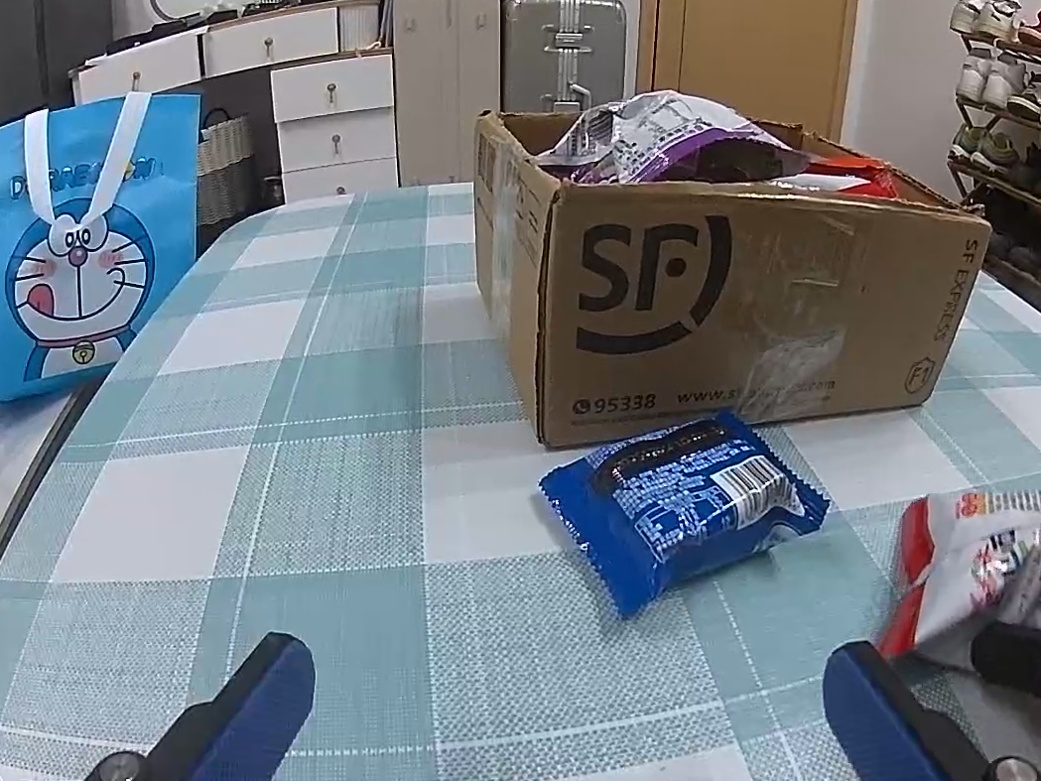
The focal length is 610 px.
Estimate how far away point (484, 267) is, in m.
0.37
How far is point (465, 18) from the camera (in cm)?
182.0
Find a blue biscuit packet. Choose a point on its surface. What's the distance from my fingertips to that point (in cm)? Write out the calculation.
Where the fingertips would meet: pixel (566, 624), depth: about 13.1 cm
Blue biscuit packet: pixel (684, 507), depth: about 21.5 cm
Forward = object depth - fingertip depth = 21.5 - 13.1 = 8.4 cm
Right of the fingertips: about 4.2 cm
Down from the fingertips: about -2.0 cm
Straight-line distance = sqrt(forward^2 + right^2 + down^2) = sqrt(8.4^2 + 4.2^2 + (-2.0)^2) = 9.6 cm
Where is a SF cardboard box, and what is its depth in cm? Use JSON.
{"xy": [742, 308], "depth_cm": 25.1}
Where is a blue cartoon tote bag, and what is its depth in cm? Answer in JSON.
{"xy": [68, 260], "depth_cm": 43.8}
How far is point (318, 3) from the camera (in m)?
1.68
